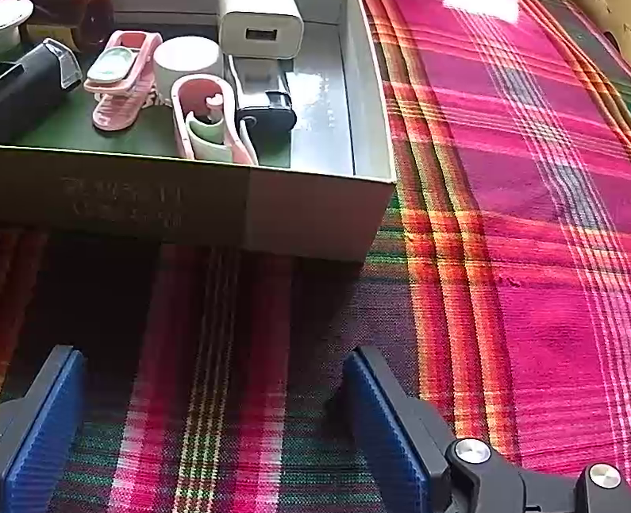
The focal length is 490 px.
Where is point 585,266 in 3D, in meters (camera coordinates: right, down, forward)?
(0.104, 0.005, 0.167)

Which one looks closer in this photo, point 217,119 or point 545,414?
point 545,414

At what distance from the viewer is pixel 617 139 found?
225 millimetres

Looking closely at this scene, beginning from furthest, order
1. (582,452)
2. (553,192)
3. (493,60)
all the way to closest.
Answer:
(493,60), (553,192), (582,452)

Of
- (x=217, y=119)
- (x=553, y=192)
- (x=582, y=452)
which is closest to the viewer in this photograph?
(x=582, y=452)

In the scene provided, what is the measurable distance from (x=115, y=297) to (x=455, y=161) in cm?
13.6

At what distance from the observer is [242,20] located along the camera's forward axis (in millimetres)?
171

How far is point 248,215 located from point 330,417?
2.31 inches

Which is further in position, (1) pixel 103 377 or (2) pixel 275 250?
(2) pixel 275 250

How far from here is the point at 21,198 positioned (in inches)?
4.94

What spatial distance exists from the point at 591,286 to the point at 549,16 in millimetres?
258

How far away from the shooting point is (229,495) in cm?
10.6

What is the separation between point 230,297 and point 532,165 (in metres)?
0.142

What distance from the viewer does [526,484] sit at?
7.7cm

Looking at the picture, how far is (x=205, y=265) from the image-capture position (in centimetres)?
14.1

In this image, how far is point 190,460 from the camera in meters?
0.109

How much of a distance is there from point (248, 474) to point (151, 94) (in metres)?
0.143

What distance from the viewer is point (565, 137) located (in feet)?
0.703

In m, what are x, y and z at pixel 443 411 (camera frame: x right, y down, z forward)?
(0.036, 0.042, 0.127)

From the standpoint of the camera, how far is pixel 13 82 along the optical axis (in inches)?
5.76

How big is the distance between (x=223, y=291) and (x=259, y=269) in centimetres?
1.3

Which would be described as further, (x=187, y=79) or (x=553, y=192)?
(x=553, y=192)

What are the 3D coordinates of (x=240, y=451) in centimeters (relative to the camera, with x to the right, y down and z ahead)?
(-1.7, 4.8, 11.3)
